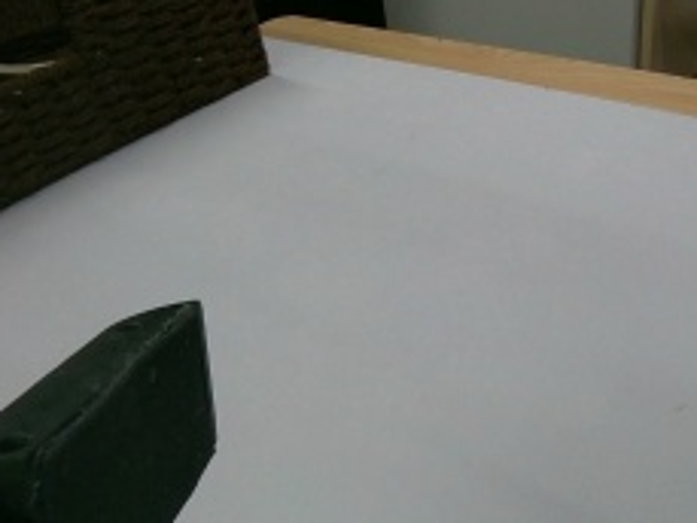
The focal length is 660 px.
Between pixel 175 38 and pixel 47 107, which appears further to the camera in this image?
pixel 175 38

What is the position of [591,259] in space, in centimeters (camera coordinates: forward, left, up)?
(30.7, -11.8, 0.1)

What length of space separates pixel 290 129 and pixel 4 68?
17.5 cm

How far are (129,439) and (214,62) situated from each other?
1.632ft

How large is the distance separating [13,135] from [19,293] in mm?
122

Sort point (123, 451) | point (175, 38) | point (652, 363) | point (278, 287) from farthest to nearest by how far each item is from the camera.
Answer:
point (175, 38) > point (278, 287) > point (652, 363) > point (123, 451)

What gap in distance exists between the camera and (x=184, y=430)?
89mm

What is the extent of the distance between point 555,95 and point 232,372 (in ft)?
0.961

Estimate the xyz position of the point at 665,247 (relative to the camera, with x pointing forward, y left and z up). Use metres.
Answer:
(0.302, -0.153, 0.007)

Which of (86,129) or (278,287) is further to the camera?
(86,129)

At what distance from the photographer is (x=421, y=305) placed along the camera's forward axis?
309 millimetres

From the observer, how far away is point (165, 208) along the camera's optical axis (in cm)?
43.1

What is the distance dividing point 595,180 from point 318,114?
0.722 feet

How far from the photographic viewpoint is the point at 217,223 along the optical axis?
0.404 metres

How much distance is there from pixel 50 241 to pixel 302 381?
0.715ft

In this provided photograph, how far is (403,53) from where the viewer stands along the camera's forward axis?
60.9 centimetres

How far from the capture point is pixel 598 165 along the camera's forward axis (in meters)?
0.370

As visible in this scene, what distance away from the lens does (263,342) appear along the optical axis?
12.32 inches

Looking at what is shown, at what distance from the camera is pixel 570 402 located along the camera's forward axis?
245 mm

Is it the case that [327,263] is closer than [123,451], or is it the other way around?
[123,451]

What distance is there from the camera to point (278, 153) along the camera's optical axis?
18.09 inches

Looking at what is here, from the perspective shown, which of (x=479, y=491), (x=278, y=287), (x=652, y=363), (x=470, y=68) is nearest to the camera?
(x=479, y=491)

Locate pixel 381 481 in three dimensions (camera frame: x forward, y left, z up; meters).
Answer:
(0.238, -0.013, -0.080)
